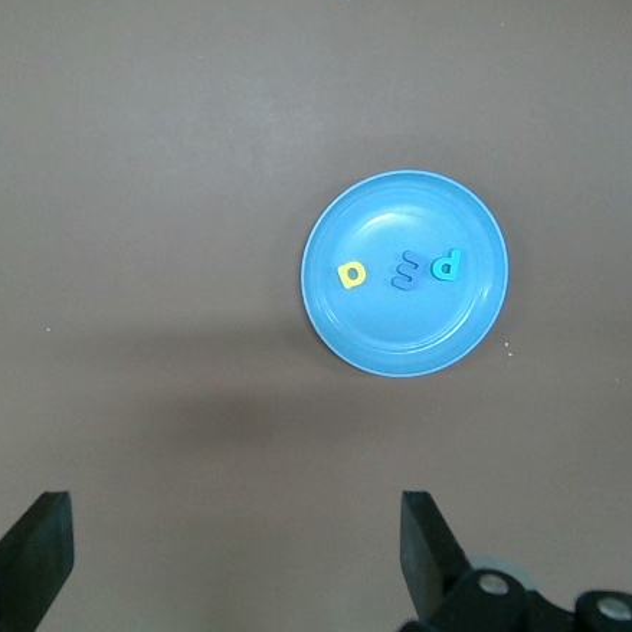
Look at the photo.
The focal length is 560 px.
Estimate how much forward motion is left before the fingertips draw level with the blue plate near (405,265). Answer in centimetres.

Approximately 38.4 cm

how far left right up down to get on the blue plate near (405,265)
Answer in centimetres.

Right 13.7 cm / up 5.5 cm

